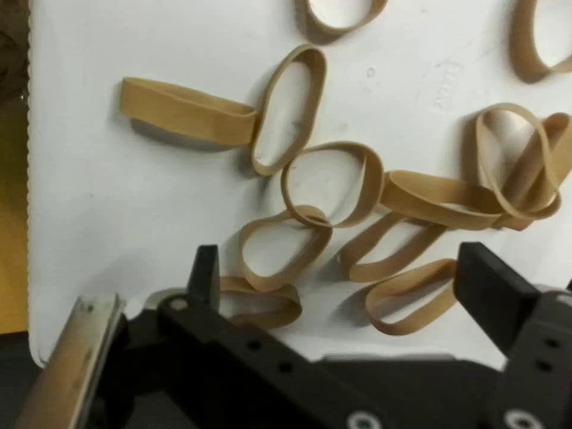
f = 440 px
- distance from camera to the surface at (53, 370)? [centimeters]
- 8.8 cm
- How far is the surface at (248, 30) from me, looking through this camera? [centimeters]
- 17.3 cm
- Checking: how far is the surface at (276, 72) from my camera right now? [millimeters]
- 179 mm
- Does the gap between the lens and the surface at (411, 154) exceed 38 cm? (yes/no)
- No
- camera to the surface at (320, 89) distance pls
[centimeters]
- 18.1 cm
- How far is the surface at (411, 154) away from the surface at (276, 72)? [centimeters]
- 7.3 cm
